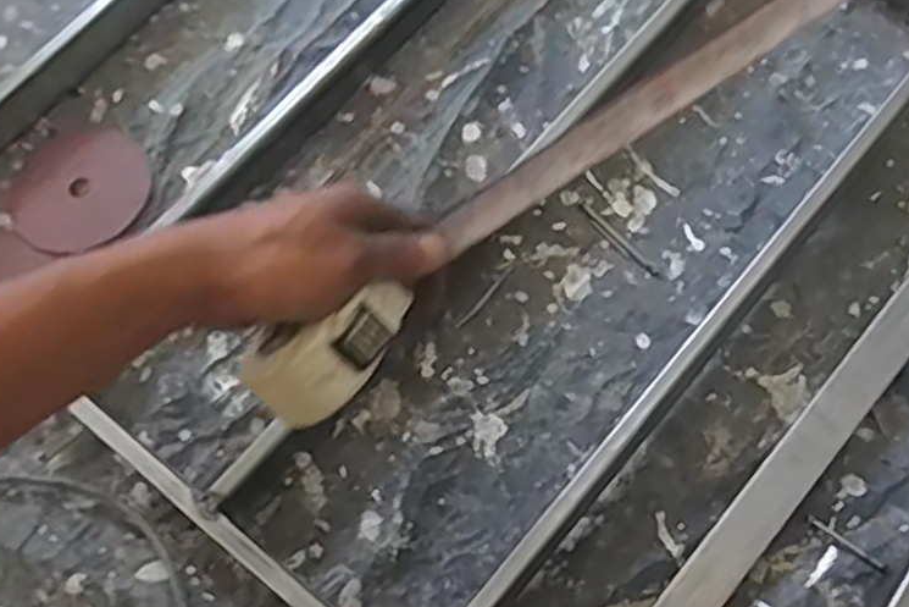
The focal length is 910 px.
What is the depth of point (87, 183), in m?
0.67
